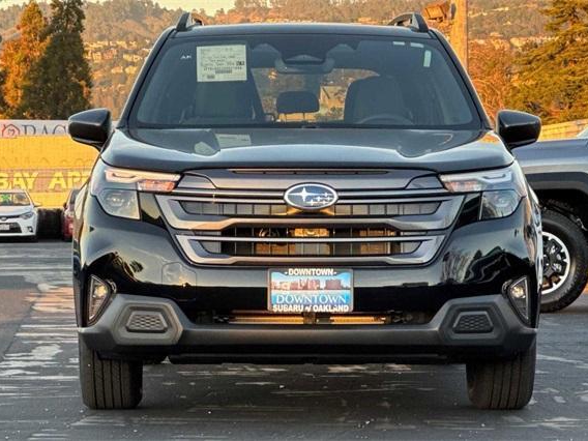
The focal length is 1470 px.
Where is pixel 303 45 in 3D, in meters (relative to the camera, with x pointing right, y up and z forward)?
(0.05, 0.98, 8.20)

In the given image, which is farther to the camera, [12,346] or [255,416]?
[12,346]

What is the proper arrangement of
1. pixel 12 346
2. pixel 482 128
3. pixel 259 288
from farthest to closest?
pixel 12 346, pixel 482 128, pixel 259 288

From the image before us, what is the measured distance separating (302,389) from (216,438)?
160 centimetres

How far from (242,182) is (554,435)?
70.3 inches

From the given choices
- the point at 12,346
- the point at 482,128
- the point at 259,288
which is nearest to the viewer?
the point at 259,288

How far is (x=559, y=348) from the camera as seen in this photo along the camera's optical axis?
9.97m

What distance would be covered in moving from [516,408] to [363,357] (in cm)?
107

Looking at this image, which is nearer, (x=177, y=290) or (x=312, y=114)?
(x=177, y=290)

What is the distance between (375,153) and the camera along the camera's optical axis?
21.9 ft

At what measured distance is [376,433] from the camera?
6613 mm

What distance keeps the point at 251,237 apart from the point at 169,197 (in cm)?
41

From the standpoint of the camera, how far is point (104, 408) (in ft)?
23.4

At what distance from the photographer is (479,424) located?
6.81m

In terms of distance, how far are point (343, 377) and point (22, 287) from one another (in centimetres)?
856

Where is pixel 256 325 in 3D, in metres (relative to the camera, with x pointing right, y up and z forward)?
(-0.16, -0.45, 6.36)

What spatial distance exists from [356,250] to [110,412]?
1.56m

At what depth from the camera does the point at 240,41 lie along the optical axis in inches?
321

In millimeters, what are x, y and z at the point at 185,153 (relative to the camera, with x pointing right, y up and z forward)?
(-492, 304, 6700)

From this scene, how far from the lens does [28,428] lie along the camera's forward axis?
22.3 ft

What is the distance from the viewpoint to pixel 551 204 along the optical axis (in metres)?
12.4

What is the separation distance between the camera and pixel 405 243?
643cm
